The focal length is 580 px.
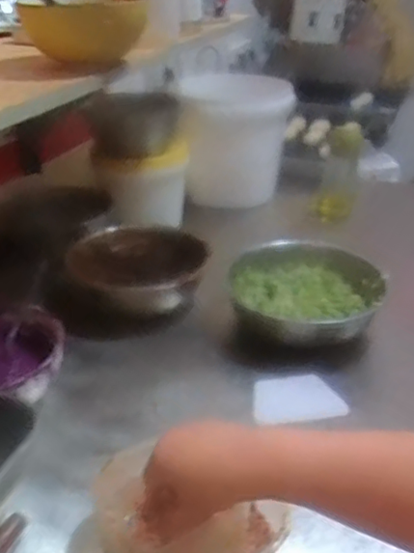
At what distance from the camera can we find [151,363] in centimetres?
76.3

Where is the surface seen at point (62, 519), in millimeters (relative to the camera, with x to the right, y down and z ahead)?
(-143, 240, 561)

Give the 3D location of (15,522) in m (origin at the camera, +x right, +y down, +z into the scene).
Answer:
(-0.178, 0.229, 0.528)

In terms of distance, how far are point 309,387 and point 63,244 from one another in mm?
527

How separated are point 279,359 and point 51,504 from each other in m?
0.392

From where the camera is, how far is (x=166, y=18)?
87.3cm

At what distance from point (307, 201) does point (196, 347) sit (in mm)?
626

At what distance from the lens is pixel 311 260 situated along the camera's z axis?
0.937 metres

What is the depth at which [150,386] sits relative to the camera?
72.9 centimetres

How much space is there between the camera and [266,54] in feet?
8.024

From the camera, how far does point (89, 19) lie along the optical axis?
62.8 cm

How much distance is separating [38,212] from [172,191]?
0.860 feet

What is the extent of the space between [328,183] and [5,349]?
83.5 cm

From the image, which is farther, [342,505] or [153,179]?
[153,179]

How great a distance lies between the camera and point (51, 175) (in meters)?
1.108

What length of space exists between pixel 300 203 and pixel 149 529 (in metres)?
0.956

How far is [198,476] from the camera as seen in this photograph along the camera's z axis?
435 mm

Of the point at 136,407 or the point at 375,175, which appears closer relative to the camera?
the point at 136,407

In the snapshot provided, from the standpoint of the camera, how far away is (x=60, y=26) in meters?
0.643

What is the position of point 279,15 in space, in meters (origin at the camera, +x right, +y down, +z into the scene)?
(0.305, -1.102, 2.465)

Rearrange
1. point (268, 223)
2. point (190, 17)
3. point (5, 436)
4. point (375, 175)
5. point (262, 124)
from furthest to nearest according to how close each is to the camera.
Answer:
point (375, 175) → point (268, 223) → point (262, 124) → point (190, 17) → point (5, 436)

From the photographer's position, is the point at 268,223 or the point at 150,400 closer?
the point at 150,400

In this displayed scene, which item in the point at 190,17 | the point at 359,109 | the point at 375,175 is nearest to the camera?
the point at 190,17
